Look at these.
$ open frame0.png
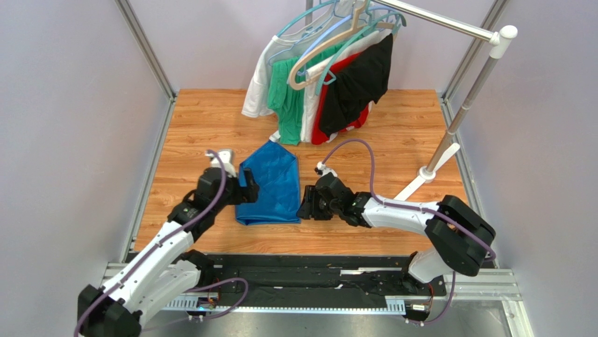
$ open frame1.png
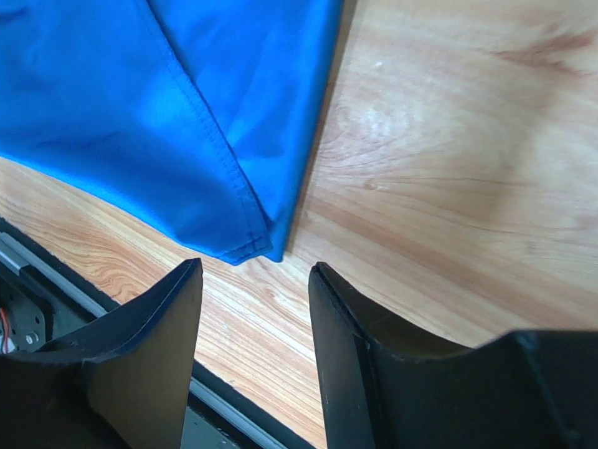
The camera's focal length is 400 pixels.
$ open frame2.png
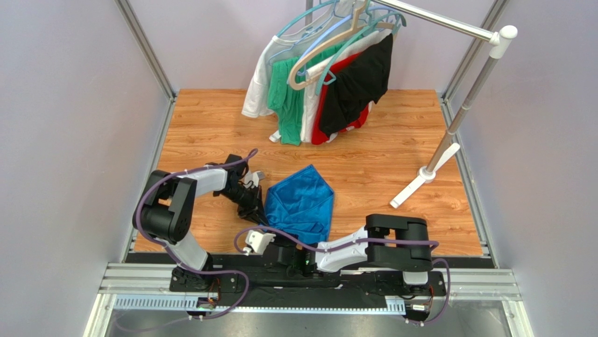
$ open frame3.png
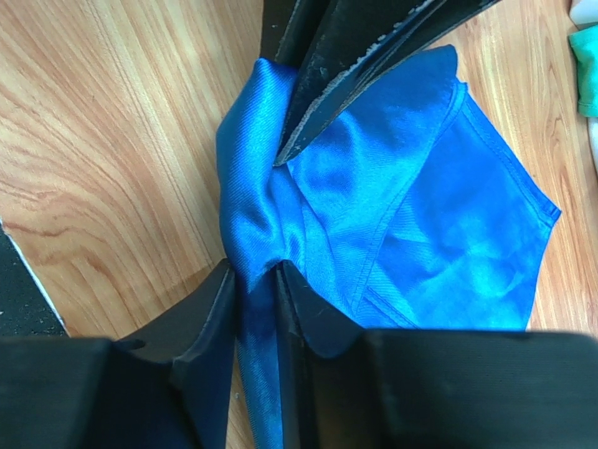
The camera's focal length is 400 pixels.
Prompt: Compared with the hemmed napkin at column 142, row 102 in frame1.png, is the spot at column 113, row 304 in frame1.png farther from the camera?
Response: Yes.

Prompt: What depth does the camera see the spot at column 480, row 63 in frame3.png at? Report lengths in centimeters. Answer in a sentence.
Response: That's 26.6cm.

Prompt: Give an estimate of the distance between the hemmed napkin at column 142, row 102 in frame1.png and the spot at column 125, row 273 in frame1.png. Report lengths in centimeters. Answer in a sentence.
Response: They're about 11.7cm apart.

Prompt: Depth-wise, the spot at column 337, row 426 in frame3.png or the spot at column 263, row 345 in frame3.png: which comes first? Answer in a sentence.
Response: The spot at column 337, row 426 in frame3.png is in front.

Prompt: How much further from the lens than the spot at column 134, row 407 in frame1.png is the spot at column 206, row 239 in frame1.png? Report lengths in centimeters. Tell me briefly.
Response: Around 12.3cm, I think.

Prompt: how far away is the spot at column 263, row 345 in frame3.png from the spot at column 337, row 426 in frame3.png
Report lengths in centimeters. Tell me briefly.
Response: About 9.8cm apart.

